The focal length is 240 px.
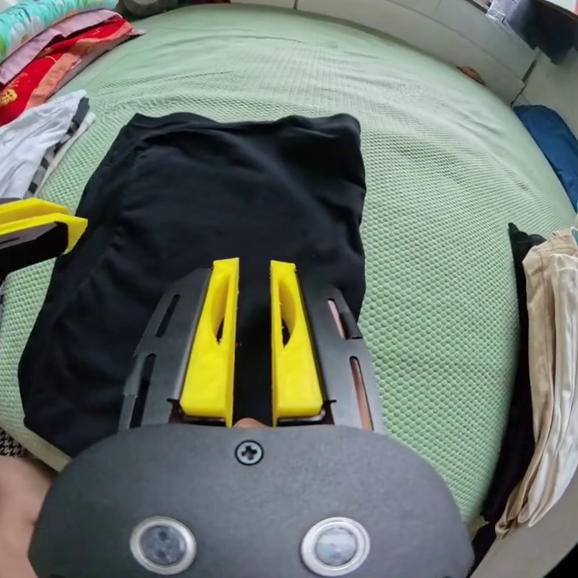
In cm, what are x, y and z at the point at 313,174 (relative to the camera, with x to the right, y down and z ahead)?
(2.8, -11.7, 23.2)

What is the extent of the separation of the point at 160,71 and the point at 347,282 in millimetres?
533

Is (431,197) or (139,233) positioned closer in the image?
(139,233)

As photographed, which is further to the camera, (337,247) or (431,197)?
(431,197)

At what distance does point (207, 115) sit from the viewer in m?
0.26

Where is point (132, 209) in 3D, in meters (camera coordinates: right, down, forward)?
(-0.153, -0.078, 0.195)

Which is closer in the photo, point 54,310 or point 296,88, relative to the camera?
point 54,310

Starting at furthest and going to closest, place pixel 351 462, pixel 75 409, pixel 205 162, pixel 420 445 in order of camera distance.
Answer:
1. pixel 205 162
2. pixel 420 445
3. pixel 75 409
4. pixel 351 462

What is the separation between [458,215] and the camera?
27.7cm

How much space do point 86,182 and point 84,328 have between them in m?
0.18

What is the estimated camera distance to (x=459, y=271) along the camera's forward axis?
0.809 ft

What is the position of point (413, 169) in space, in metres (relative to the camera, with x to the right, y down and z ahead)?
(0.184, -0.166, 0.297)

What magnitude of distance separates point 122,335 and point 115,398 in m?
0.06

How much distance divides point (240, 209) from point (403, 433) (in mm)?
259

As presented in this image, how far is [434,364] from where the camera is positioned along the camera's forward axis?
8.29 inches

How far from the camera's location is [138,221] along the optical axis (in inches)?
7.67

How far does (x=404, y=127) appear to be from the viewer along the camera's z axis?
32.6 centimetres

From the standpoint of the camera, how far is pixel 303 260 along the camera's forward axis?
0.21 metres

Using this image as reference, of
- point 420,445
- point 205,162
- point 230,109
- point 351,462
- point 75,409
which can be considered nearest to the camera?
point 351,462

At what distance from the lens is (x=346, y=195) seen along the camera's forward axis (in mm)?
225

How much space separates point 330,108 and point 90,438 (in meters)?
0.50

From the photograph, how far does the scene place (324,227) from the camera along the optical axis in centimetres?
21.8

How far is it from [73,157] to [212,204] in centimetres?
23.7
